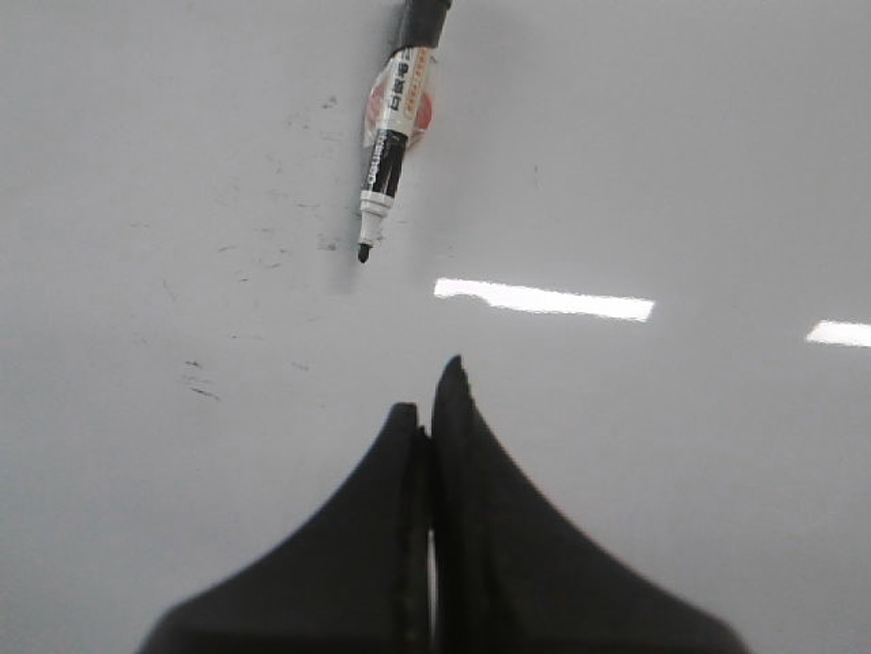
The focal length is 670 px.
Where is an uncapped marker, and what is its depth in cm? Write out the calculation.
Position in the image: (395, 128)
Endpoints: (364, 124), (424, 134)
Apparent size = sqrt((424 - 364)^2 + (134 - 124)^2) = 61 px
Real size: about 2.9 cm
Distance = focal length * real size / apparent size = 670 * 2.9 / 61 = 31.9 cm
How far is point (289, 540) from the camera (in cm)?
7.7
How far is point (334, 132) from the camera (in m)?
0.320
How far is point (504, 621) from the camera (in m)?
0.061
